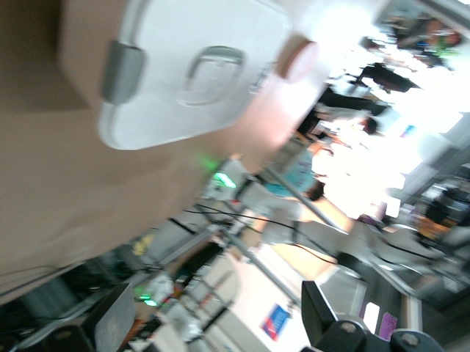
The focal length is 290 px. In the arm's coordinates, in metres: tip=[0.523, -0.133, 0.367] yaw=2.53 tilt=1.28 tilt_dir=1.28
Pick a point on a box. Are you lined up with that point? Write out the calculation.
Box: at (198, 67)
Where the gripper would land if it went straight down: left of the image
Gap right in the image ≈ 0.165 m
Gap up in the image ≈ -0.124 m
Image right, in the arm's axes = (cos(yaw), sin(yaw)) = (cos(2.53), sin(2.53)) = (-0.819, 0.574)
Image up, in the arm's axes = (-sin(yaw), cos(yaw)) = (-0.574, -0.819)
Move = gap right × image right + gap up × image up = 0.165 × (-0.819, 0.574) + (-0.124) × (-0.574, -0.819) = (-0.064, 0.196) m
Goal = tip + move = (0.523, -0.133) + (-0.064, 0.196) = (0.459, 0.063) m
Length of the move = √((-0.064)² + 0.196²) = 0.206 m
Lined up (within 0.02 m)? 0.206 ≥ 0.02, so no
